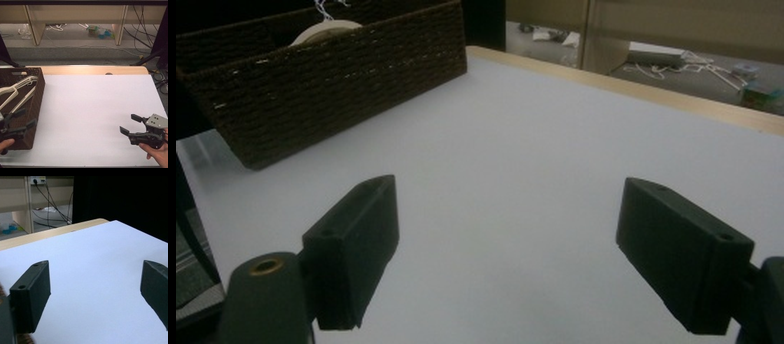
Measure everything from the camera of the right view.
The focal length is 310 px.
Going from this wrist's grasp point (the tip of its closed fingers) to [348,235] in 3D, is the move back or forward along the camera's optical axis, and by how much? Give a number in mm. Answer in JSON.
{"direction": "back", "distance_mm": 45}

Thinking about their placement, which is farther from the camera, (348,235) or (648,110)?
(648,110)

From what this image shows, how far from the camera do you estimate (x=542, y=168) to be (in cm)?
33.7

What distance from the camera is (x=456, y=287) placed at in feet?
0.777

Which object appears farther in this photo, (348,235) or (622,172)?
(622,172)

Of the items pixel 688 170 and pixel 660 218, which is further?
pixel 688 170

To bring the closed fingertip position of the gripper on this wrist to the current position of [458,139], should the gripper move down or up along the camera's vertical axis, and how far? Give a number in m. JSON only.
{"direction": "up", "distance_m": 0.047}

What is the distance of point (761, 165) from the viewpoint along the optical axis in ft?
1.013

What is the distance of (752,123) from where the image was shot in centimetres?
40.4

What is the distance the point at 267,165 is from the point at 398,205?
0.204 meters

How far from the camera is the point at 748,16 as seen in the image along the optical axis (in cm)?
125.1

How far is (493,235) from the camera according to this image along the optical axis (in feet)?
0.892

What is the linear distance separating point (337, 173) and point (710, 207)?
381 millimetres

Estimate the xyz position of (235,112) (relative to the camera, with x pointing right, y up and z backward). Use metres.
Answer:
(-0.270, 0.066, -0.343)

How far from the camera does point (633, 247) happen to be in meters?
0.090

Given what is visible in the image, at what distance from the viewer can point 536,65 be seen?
629mm

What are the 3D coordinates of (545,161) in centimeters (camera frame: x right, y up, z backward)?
(7.3, 1.2, -34.6)

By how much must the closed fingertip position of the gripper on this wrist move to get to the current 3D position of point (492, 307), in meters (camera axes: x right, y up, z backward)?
(0.000, -0.090, -0.110)

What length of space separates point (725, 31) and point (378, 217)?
1.753 m

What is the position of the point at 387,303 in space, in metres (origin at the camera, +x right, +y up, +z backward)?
(-0.069, -0.098, -0.232)

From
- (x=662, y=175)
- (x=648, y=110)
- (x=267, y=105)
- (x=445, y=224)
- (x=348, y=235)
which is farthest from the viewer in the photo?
(x=648, y=110)

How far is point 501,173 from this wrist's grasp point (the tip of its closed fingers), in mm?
223

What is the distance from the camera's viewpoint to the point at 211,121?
338 mm

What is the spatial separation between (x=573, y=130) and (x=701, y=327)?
0.336 metres

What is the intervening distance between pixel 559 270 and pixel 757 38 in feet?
5.288

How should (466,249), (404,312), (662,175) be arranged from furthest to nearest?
(662,175) → (466,249) → (404,312)

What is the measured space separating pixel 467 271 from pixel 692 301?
192 millimetres
